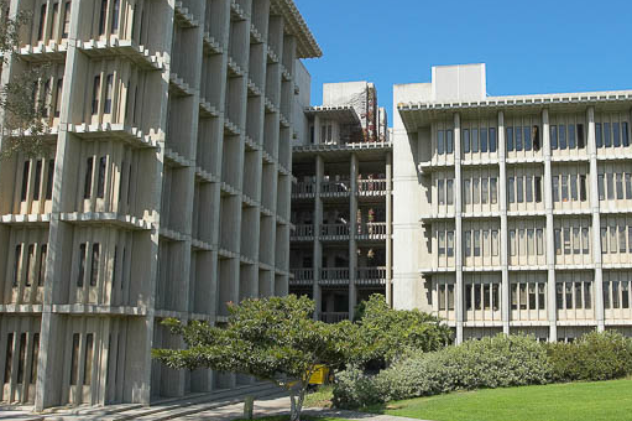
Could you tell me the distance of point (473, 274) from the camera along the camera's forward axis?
144 ft

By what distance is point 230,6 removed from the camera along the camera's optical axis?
37758 mm

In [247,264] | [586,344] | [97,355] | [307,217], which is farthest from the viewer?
[307,217]

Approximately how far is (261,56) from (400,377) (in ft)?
70.3

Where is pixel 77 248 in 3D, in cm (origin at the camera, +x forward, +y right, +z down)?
(2844, -824, 126)

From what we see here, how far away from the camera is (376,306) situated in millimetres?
38034

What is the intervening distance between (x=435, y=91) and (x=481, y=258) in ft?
37.4

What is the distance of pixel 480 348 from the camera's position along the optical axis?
107 feet

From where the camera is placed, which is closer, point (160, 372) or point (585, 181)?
point (160, 372)

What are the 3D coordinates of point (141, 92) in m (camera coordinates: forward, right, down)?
(30.13, -6.54, -4.51)

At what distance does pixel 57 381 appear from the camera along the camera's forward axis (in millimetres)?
27637

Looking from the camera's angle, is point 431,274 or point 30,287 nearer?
point 30,287

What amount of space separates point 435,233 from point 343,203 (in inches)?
457

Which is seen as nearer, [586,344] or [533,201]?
[586,344]

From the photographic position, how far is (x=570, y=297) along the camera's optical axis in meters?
42.2

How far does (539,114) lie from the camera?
143 feet

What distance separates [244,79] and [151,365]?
1571 cm

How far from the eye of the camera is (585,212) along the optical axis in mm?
41975

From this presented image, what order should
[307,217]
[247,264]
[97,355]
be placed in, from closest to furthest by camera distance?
[97,355], [247,264], [307,217]

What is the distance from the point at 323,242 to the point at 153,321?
25.1 meters

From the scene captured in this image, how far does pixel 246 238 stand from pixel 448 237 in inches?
454

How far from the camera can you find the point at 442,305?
44155 mm

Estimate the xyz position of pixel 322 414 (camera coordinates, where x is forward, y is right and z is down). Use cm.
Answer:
(2377, 25, 599)
